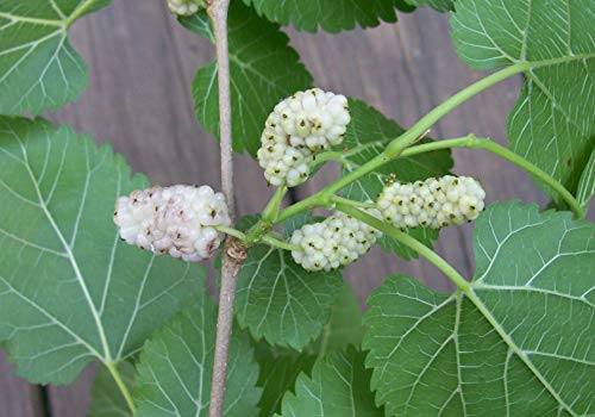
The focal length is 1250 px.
real length of the unripe mulberry seen at (173, 221) - 0.02 m
the heart-shaped leaf seen at (283, 298) grasp width - 0.02 m
more distant: the green stem seen at (414, 135) or the heart-shaped leaf seen at (283, 298) - The heart-shaped leaf
the unripe mulberry seen at (173, 221) depth (from camera) - 0.25 m
